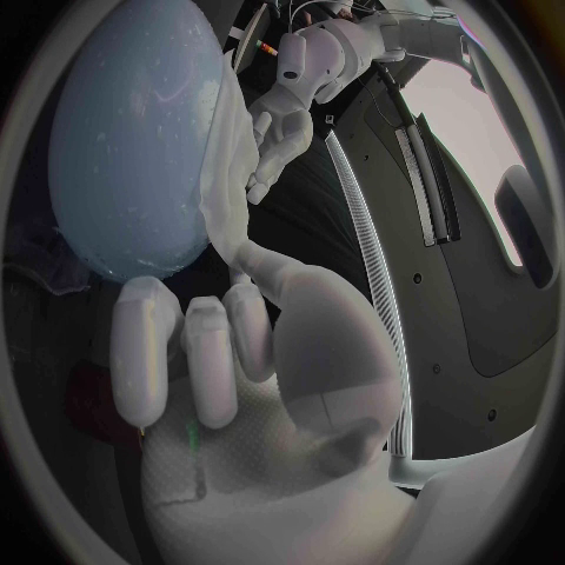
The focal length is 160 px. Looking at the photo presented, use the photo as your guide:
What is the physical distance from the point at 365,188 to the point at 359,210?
30.4 centimetres

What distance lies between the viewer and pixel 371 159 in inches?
60.88

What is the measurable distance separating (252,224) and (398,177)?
1.637 metres

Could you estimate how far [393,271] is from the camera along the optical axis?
50.44 inches

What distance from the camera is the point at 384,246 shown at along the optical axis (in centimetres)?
138.7

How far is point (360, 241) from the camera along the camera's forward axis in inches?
57.55

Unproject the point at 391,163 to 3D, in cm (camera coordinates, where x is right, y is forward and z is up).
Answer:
(128.0, 132.2, 108.1)

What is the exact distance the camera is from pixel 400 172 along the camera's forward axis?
4.051ft

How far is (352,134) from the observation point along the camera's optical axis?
1.797 m

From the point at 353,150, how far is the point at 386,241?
4.019 ft

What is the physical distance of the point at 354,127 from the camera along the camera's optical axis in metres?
1.756

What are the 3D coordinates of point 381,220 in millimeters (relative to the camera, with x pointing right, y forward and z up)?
(1104, 1425, 525)

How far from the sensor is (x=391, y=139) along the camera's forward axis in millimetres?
1298

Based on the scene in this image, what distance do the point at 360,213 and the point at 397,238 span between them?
0.454 metres

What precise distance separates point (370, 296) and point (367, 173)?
4.097 feet

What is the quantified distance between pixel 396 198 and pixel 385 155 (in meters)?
0.500

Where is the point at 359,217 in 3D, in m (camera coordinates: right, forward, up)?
(0.885, 1.534, 0.567)

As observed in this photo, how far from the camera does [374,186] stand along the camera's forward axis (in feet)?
4.955
